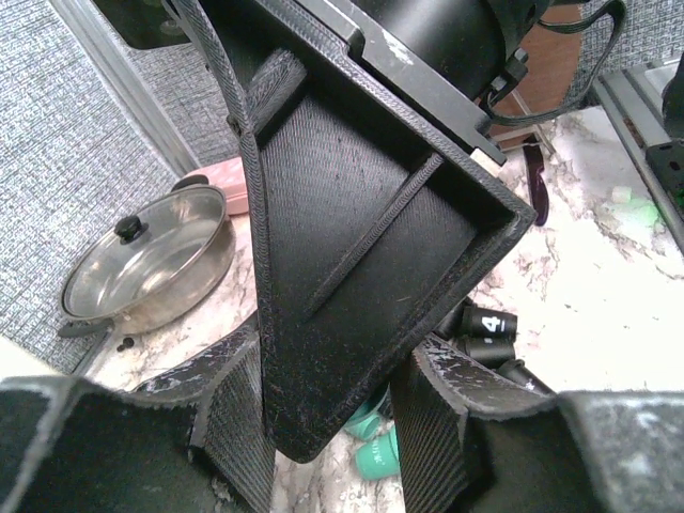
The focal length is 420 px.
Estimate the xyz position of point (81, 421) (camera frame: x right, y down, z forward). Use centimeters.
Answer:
(-2.2, 1.4, 3.5)

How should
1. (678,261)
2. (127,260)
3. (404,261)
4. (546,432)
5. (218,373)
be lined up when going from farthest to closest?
(127,260) > (678,261) > (404,261) > (218,373) > (546,432)

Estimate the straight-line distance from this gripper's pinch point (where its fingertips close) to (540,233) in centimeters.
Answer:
36.2

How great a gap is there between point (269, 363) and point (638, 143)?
54.5cm

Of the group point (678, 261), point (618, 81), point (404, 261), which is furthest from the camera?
point (618, 81)

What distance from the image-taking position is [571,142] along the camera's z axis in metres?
0.525

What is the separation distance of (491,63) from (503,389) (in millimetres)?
103

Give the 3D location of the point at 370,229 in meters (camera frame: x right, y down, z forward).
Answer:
(0.007, -0.007, 0.106)

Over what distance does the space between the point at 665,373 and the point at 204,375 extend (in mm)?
338

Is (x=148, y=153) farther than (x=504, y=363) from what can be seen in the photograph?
Yes

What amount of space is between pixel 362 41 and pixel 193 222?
634 mm

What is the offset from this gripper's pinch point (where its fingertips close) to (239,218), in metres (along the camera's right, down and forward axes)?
(-0.166, -0.085, 0.560)

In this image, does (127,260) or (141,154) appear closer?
(127,260)

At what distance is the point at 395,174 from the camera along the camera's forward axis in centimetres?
10.8

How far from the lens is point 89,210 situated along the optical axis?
0.695 meters

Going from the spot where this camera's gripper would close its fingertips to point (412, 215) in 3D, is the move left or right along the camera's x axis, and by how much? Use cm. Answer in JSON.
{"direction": "right", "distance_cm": 2.4}

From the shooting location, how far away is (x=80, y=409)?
3.5 cm

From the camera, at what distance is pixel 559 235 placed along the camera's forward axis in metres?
0.426

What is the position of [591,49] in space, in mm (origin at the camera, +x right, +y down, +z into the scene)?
(354, -295, 586)

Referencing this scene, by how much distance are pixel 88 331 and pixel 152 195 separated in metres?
0.388

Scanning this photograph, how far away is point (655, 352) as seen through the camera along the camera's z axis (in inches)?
12.16

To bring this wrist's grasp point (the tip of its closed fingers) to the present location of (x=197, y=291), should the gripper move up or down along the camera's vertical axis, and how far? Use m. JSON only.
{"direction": "down", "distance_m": 0.026}

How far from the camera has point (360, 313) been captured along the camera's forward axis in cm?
10.7

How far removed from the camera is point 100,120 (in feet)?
2.389

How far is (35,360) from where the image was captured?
0.464m

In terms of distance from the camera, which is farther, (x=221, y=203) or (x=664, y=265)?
(x=221, y=203)

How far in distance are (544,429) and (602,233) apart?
0.446 metres
